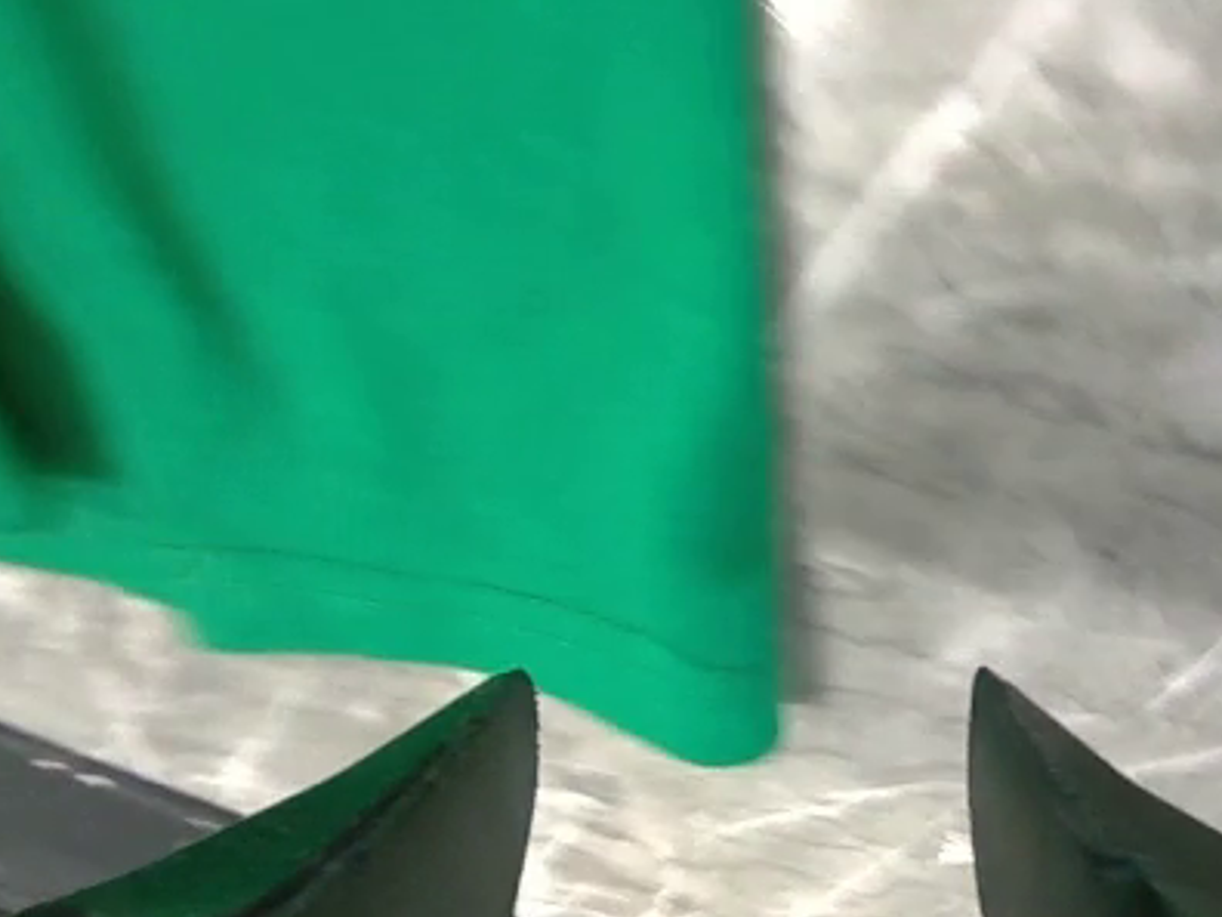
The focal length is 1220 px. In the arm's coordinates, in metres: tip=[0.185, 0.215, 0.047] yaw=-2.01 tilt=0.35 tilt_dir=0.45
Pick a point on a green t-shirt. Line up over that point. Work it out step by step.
Green t-shirt: at (276, 189)
Going straight down, the gripper lands at: (822, 537)
Error right in the image ≈ -0.073 m
Error up in the image ≈ 0.047 m
Image right, in the arm's axes = (cos(yaw), sin(yaw)) = (cos(-2.01), sin(-2.01)) = (-0.425, -0.905)
Image up, in the arm's axes = (-sin(yaw), cos(yaw)) = (0.905, -0.425)
Move = error right * image right + error up * image up = -0.073 * (-0.425, -0.905) + 0.047 * (0.905, -0.425) = (0.074, 0.046) m
Target = tip + move = (0.185, 0.215) + (0.074, 0.046) = (0.259, 0.261) m
Length of the move = sqrt(0.074^2 + 0.046^2) = 0.087 m
Lined up before the move (within 0.02 m)? 0.087 >= 0.02, so no
